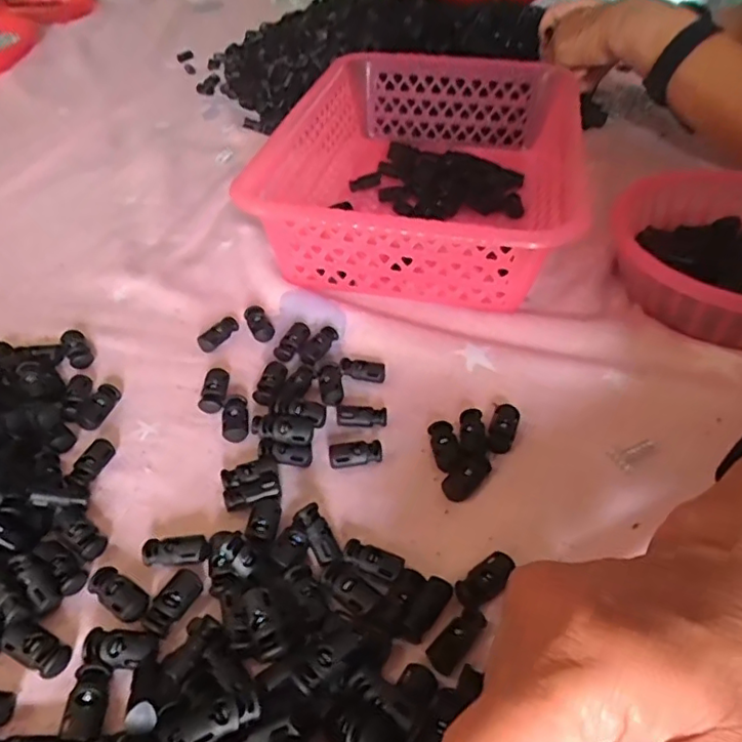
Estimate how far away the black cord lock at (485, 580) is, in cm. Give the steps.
Opposite edges: (459, 603), (512, 559)
Physical span ≈ 3.0 cm
Span in the image = sqrt((512 - 459)^2 + (603 - 559)^2) = 69 px
Focal length ≈ 620 px
Depth = focal length * physical span / span in the image = 620 * 3.0 / 69 = 27.0 cm
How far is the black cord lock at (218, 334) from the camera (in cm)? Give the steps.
Opposite edges: (199, 348), (236, 320)
Physical span ≈ 2.9 cm
Span in the image = sqrt((236 - 199)^2 + (348 - 320)^2) = 46 px
Depth = focal length * physical span / span in the image = 620 * 2.9 / 46 = 39.1 cm
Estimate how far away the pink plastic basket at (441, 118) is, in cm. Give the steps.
Opposite edges: (229, 191), (590, 191)
Physical span ≈ 28.3 cm
Span in the image = 590 - 229 = 361 px
Depth = focal length * physical span / span in the image = 620 * 28.3 / 361 = 48.6 cm
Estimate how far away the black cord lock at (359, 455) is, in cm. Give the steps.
Opposite edges: (328, 457), (382, 450)
Physical span ≈ 2.8 cm
Span in the image = sqrt((382 - 328)^2 + (457 - 450)^2) = 54 px
Depth = focal length * physical span / span in the image = 620 * 2.8 / 54 = 32.1 cm
